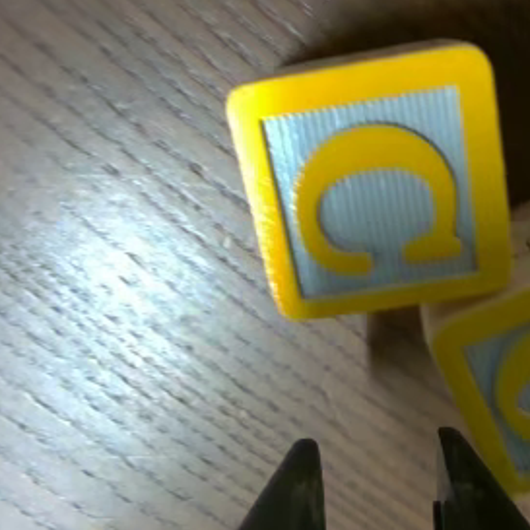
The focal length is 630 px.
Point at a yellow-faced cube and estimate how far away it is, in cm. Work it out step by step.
Pixel: (364, 131)
Edges: (251, 203), (501, 160)
Apparent span = sqrt((501 - 251)**2 + (203 - 160)**2) = 254 px
Real span ~ 3.0 cm
Depth = focal length * real span / apparent span = 630 * 3.0 / 254 = 7.4 cm
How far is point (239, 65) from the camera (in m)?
0.10
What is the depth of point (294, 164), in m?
0.07
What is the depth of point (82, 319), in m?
0.11
